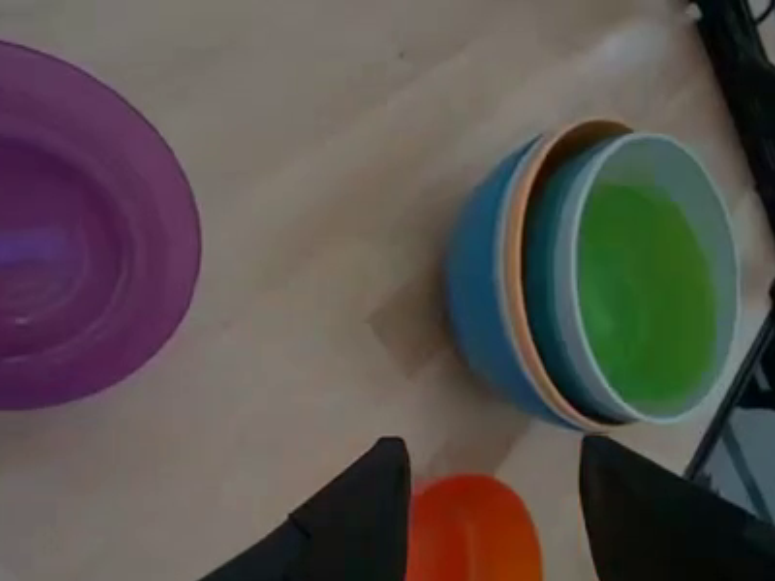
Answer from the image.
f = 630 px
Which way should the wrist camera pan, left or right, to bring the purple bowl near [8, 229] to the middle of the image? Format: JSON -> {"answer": "left"}
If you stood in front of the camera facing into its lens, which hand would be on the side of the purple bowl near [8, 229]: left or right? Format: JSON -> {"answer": "right"}
